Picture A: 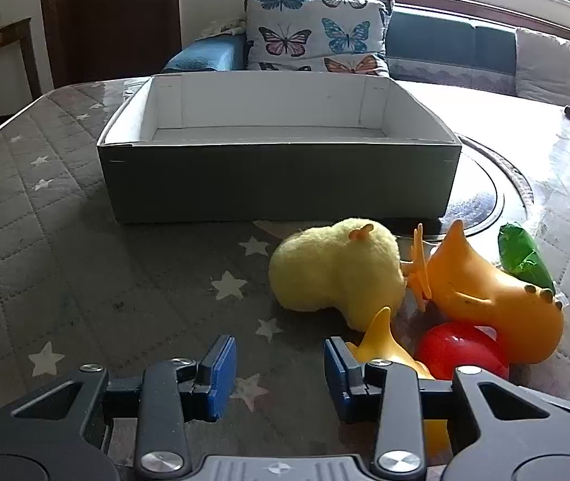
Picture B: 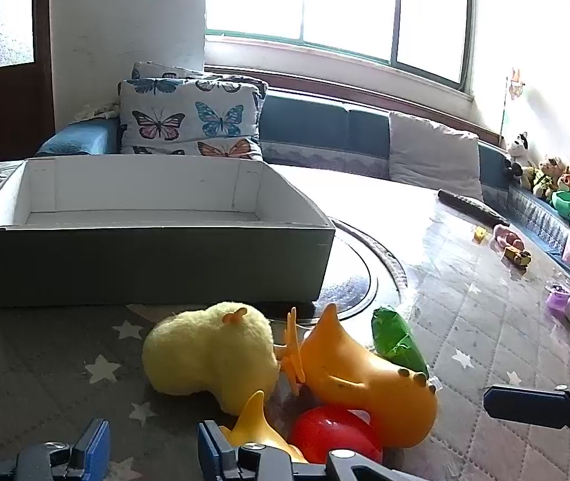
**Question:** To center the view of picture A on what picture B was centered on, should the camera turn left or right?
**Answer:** Right.

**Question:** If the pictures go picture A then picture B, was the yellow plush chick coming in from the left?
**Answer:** No.

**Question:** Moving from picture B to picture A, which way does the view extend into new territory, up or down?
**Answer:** Down.

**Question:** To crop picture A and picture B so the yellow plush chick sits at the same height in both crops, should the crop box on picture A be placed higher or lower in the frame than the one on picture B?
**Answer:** Higher.

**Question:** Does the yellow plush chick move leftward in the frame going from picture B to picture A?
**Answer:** No.

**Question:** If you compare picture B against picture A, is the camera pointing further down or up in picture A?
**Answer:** Down.

